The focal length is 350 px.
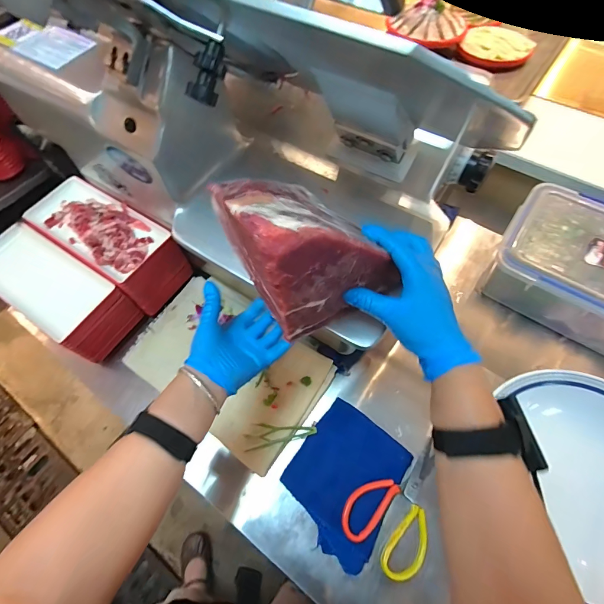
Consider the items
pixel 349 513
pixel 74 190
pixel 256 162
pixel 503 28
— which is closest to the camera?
pixel 349 513

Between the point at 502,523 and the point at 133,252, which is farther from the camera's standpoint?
the point at 133,252

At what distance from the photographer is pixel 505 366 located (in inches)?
28.05

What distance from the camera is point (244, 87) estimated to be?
560mm

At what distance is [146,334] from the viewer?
0.656 metres

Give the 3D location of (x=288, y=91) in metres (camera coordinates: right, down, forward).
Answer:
(-0.023, -0.348, 0.579)

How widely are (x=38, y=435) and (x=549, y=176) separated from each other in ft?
5.744

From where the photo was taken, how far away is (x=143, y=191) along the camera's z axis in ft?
2.111

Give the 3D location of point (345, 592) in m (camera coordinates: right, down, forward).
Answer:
(0.059, 0.397, 0.477)

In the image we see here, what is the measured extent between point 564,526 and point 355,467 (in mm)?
287

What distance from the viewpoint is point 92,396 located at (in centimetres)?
136.7

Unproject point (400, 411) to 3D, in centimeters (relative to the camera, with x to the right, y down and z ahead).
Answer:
(16.5, 18.3, 58.2)

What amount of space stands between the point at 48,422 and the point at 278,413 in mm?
1229

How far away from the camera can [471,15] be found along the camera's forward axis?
2.899ft

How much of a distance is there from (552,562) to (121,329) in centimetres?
65.5

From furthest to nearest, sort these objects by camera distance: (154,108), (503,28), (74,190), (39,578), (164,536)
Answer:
(164,536) → (503,28) → (74,190) → (154,108) → (39,578)

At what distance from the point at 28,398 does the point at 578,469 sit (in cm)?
177.2

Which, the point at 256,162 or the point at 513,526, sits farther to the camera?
the point at 256,162

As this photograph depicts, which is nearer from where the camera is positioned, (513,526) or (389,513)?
(513,526)

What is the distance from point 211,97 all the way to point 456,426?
374mm

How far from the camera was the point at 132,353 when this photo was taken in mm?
635

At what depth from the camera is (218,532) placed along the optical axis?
1.163 metres

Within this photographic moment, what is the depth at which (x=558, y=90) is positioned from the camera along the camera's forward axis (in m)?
2.120
